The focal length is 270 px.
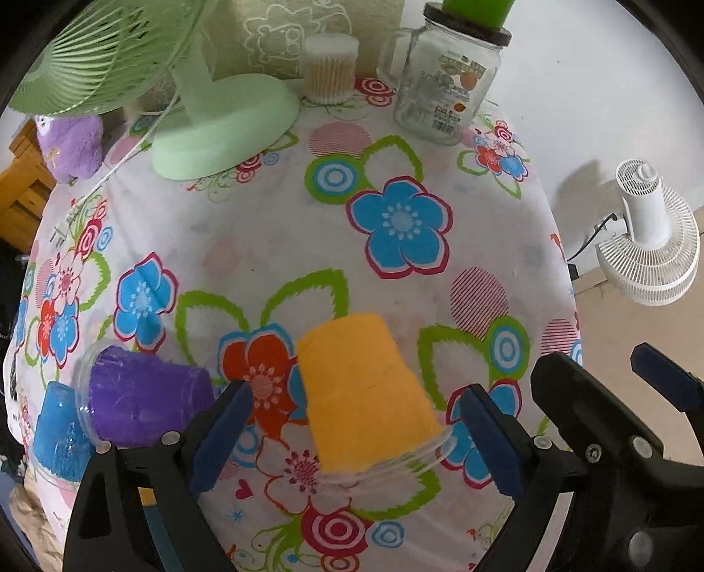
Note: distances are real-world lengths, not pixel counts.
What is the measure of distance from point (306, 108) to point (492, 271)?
0.25 m

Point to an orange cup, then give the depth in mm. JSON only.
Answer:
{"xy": [367, 398], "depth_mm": 115}

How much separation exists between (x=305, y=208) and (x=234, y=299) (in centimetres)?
8.8

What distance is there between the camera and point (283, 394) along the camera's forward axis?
6.61 inches

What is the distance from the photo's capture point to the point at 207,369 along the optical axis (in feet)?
0.55

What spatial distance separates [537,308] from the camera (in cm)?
19.6

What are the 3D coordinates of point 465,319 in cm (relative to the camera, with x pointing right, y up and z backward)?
(8.2, -1.0, -18.8)

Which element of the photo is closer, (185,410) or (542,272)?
(185,410)

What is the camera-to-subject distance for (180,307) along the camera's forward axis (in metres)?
0.17

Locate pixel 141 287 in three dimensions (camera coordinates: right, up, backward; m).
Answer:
(-0.179, 0.016, -0.176)

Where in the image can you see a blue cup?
(55, 433)

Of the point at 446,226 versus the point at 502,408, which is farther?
the point at 446,226

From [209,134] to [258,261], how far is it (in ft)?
0.49

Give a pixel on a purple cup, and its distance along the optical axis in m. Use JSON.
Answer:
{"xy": [141, 403], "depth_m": 0.106}

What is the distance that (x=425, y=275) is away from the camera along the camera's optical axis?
7.63 inches

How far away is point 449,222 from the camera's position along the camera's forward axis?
0.21 metres

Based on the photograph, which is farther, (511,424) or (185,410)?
(185,410)

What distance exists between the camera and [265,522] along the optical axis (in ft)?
0.47

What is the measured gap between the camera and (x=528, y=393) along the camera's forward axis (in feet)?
0.59

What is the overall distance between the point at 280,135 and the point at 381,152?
0.326 ft
